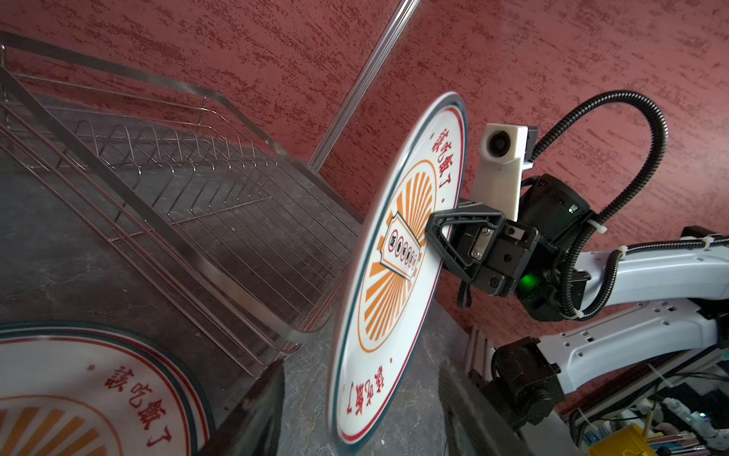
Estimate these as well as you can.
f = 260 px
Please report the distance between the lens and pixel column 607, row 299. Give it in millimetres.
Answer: 297 mm
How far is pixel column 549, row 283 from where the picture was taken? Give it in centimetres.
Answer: 29.3 cm
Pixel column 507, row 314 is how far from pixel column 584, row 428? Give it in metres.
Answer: 0.277 m
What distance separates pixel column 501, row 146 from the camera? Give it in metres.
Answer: 0.232 m
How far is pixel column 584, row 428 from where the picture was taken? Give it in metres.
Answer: 0.609 m
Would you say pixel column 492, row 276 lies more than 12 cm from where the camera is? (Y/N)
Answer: Y
